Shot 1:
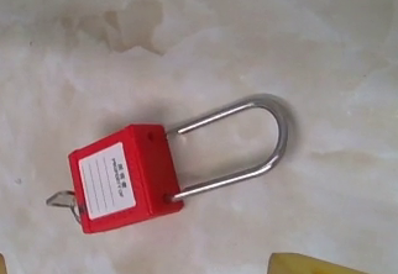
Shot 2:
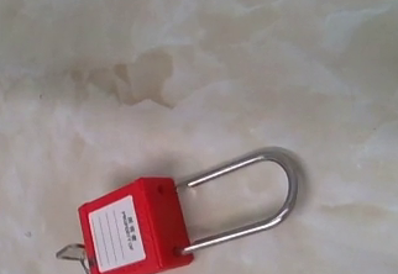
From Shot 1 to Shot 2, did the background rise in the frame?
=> no
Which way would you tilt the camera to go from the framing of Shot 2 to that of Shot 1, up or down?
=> down
